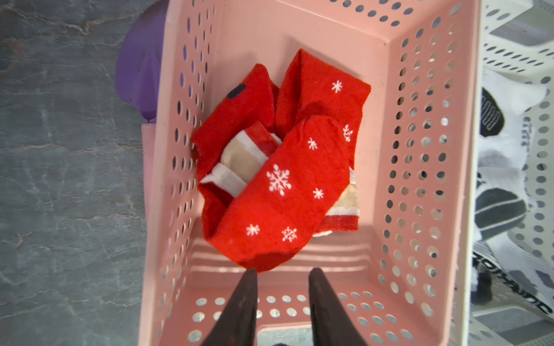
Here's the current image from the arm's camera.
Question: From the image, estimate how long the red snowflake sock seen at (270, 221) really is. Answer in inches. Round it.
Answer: Around 6 inches

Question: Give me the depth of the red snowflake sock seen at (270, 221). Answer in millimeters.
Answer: Around 157 millimeters

